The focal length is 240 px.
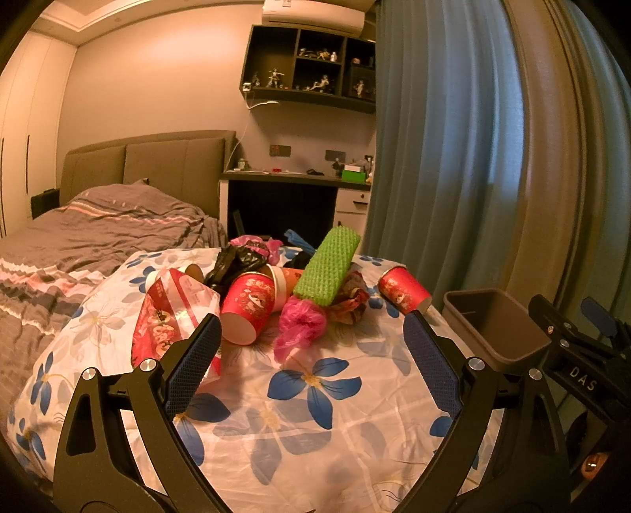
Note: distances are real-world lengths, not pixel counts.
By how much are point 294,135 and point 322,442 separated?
1957 mm

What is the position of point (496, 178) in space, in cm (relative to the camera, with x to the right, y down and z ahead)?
(60.0, -23.7, 58.7)

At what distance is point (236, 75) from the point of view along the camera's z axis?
1.473m

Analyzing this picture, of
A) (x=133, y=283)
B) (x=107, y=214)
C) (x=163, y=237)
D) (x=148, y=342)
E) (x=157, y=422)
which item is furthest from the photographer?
(x=107, y=214)

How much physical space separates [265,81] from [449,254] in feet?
5.575

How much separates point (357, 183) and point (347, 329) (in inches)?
49.39

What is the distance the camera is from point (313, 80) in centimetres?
147.7

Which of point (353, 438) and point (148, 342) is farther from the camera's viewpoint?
point (148, 342)

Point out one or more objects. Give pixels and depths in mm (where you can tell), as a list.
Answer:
- green foam net sleeve (329,269)
- desk (295,181)
- red-and-white bag (170,315): 232 mm
- flowered cloth (315,394): 219 mm
- black bag (236,263): 324 mm
- brown bin (496,326): 460 mm

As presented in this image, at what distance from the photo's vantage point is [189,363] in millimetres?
75

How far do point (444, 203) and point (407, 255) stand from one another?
32.1 centimetres

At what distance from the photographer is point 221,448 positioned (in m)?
0.147

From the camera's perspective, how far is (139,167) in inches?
55.28

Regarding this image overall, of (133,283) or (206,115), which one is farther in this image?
(206,115)

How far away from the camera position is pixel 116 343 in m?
0.225

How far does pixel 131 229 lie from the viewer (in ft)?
3.367

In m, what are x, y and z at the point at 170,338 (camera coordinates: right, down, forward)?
(-0.147, 0.091, 0.206)

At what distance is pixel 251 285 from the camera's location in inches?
11.72
